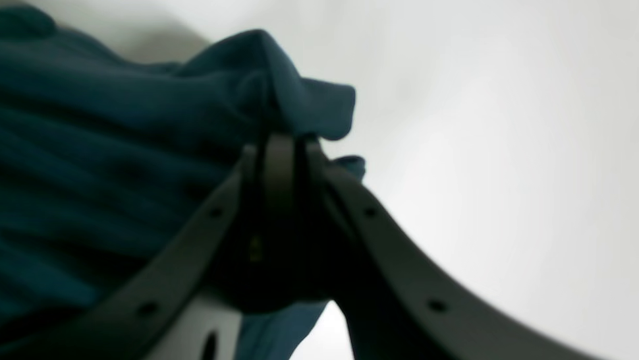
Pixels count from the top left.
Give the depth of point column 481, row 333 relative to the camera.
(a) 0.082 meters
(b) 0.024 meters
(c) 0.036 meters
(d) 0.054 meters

d

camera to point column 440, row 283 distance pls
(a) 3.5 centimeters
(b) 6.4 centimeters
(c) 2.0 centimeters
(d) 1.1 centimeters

b

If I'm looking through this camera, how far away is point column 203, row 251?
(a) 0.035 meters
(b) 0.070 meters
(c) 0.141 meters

b

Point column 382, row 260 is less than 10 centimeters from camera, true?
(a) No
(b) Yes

b

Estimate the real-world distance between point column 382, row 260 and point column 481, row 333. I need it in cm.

2.0 centimeters.

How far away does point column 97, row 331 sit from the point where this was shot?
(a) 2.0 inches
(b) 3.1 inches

a

